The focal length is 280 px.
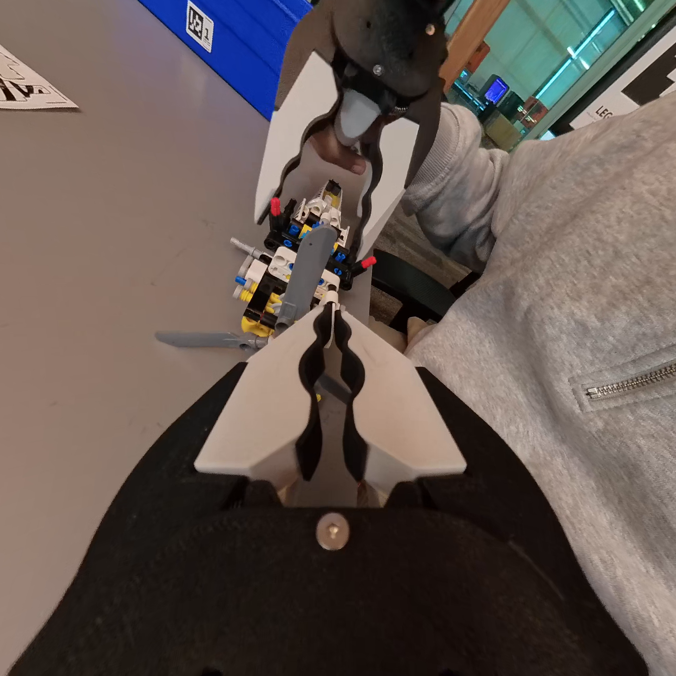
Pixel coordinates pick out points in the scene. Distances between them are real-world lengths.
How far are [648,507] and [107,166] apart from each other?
388mm

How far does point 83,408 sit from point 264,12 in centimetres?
42.8

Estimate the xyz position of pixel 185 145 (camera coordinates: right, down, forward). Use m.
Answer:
(-0.139, -0.175, 0.257)

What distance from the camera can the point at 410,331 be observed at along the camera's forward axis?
16.48 inches

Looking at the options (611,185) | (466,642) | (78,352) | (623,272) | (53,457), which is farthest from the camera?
(611,185)

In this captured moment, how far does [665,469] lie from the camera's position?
14.7 cm

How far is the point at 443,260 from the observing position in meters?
2.266

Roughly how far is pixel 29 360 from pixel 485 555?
0.572 feet

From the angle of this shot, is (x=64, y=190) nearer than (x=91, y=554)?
No

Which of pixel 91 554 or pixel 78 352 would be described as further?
pixel 78 352

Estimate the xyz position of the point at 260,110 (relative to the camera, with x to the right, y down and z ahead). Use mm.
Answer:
(-103, -301, 375)

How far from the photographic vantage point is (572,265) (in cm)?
21.3

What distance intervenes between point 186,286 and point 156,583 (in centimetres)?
16.7

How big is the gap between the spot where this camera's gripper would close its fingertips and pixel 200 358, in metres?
0.082

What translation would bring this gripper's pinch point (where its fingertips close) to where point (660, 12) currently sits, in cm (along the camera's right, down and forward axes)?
(265.6, -266.2, 218.2)

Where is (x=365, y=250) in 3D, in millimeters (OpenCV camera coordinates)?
(20, -63, 203)

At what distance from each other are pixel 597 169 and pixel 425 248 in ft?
6.892

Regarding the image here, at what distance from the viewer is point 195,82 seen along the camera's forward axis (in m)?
0.330

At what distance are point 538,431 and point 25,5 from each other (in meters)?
0.549

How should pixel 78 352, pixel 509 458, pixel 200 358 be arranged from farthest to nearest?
pixel 200 358 → pixel 78 352 → pixel 509 458

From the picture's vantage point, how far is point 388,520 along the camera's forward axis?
0.052m

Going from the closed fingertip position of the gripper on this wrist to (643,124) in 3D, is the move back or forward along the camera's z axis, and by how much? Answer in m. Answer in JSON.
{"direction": "forward", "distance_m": 0.075}

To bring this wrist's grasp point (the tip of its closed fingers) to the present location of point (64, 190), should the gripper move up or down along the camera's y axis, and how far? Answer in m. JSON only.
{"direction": "up", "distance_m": 0.075}

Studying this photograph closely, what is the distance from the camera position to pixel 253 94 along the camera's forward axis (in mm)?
366

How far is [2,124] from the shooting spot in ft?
0.569

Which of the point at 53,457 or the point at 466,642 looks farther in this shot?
the point at 53,457

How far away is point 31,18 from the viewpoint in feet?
0.784
